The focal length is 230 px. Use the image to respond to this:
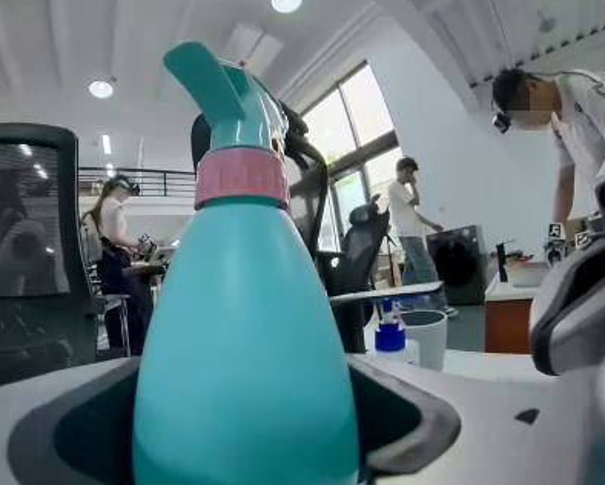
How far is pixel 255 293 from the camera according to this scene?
0.231 ft

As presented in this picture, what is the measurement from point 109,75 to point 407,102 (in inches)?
226.21

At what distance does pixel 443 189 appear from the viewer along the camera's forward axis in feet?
10.440

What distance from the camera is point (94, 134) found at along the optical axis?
12.021 ft

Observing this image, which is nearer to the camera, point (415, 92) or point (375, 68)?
point (415, 92)

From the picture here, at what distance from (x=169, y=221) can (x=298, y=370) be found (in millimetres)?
6029

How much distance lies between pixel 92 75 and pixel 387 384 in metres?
6.143

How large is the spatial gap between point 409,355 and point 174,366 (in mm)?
233

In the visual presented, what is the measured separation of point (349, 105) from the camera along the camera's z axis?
15.177 feet

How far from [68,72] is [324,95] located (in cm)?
568.8

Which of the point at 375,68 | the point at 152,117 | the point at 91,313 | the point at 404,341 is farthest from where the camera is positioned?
the point at 152,117

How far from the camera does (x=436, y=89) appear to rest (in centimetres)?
298.1

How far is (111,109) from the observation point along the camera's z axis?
11.882ft

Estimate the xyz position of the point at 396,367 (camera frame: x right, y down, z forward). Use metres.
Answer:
(0.039, 0.048, 0.085)

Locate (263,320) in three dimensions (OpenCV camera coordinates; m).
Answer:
(-0.011, 0.024, 0.067)

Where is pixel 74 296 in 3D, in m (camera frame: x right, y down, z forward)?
(-0.450, 0.114, 0.315)

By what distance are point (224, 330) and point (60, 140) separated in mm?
475

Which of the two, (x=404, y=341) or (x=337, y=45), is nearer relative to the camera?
(x=404, y=341)

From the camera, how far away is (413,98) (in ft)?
10.799

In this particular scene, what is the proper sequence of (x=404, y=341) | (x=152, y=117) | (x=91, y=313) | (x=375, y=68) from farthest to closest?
(x=152, y=117) > (x=375, y=68) > (x=91, y=313) > (x=404, y=341)

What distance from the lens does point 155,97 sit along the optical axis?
13.444 ft

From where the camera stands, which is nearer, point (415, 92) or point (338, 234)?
point (415, 92)

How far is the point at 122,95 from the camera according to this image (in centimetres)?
359.0
